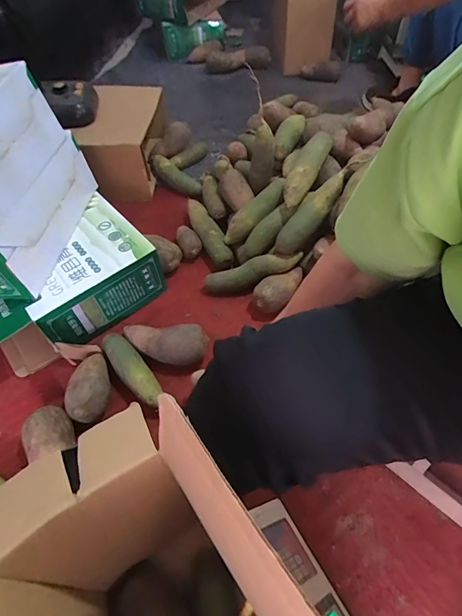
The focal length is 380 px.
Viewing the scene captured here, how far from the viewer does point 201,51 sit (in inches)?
69.02

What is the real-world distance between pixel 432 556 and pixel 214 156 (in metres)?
1.16

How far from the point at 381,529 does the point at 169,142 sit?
113.1 cm

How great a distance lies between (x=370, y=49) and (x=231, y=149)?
939 millimetres

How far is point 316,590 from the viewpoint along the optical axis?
0.51 meters

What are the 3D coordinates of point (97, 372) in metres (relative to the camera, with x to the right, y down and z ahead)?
(-0.248, 0.120, 0.705)

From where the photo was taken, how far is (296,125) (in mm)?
1009

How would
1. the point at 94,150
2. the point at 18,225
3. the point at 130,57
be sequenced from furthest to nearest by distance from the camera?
the point at 130,57 → the point at 94,150 → the point at 18,225

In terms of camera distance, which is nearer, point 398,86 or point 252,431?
point 252,431

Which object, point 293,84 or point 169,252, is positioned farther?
point 293,84

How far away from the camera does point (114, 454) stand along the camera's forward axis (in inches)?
12.04

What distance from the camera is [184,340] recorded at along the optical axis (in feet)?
2.35

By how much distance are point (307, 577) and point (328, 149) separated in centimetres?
80.1

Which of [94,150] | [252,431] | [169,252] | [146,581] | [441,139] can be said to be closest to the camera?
[441,139]

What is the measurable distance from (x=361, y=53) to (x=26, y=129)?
4.647 ft

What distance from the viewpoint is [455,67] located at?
0.746 feet

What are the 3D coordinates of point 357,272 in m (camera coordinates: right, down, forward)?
(0.141, -0.040, 0.424)

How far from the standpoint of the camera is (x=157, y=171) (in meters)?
1.15

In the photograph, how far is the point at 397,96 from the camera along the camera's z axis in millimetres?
1256

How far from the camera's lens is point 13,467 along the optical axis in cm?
65.6

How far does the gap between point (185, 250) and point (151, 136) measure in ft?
1.42

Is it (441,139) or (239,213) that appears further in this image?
(239,213)

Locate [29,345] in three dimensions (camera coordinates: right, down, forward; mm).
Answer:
(-408, 76, 766)
